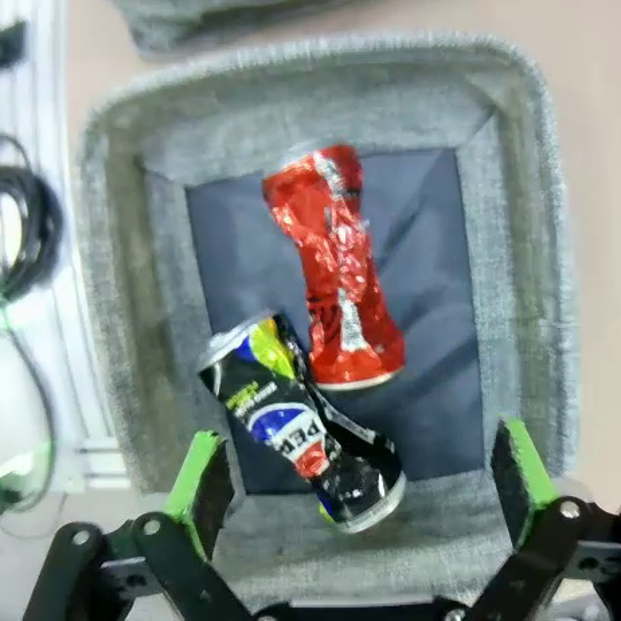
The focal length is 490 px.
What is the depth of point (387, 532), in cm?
28.3
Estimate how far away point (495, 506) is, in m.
0.284
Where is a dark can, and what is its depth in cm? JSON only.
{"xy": [307, 434], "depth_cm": 25.2}
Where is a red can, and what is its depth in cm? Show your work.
Location: (339, 264)
Endpoints: (305, 155), (368, 384)
Size in the image = √((368 − 305)² + (384 − 155)²) = 238 px
Real size ≈ 12.4 cm
Depth = focal length × real size / size in the image = 490 × 12.4 / 238 = 25.5 cm
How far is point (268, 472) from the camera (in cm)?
30.6
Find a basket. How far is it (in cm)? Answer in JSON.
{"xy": [118, 245], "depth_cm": 23.0}
